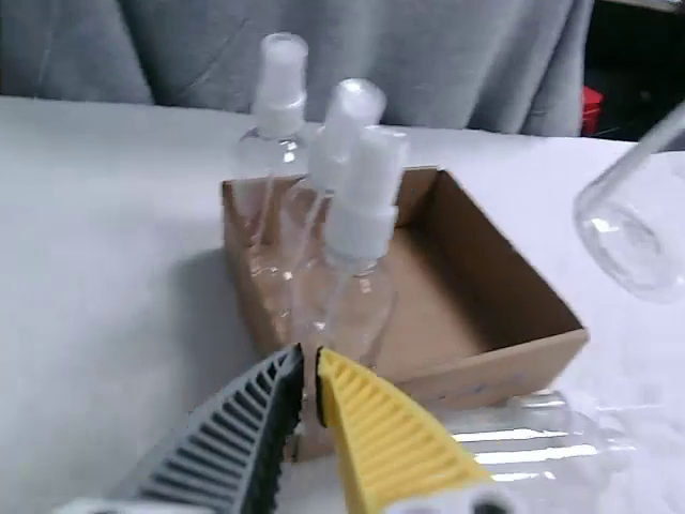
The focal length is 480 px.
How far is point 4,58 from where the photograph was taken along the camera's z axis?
408 millimetres

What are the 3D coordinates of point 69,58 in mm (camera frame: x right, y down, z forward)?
(-231, -169, 408)

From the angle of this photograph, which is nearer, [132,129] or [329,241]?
[329,241]

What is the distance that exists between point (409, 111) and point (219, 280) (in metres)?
0.286

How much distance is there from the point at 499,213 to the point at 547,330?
137 millimetres

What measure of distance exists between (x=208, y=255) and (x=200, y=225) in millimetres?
30

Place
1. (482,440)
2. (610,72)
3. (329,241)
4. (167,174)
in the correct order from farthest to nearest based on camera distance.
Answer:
(610,72) > (167,174) > (482,440) > (329,241)

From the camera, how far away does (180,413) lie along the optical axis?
0.759 feet

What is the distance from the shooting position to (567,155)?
1.573 ft

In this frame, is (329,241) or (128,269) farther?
(128,269)

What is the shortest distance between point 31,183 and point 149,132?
0.332ft

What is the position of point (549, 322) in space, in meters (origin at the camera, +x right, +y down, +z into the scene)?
(0.115, 0.036, 0.271)

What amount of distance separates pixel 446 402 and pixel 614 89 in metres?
2.016

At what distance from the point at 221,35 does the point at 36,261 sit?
0.791 feet

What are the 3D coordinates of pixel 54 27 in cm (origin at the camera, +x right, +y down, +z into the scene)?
(-23.4, -18.7, 39.0)

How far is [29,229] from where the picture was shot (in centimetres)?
30.6

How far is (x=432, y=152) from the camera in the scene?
1.465 feet

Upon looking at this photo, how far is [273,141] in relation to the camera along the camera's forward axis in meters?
0.236

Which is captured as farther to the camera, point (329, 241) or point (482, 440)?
point (482, 440)

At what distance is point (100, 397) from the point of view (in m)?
0.233

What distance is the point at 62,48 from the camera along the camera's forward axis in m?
0.403

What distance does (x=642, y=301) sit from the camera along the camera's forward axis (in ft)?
1.094

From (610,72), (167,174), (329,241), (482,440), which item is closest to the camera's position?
(329,241)
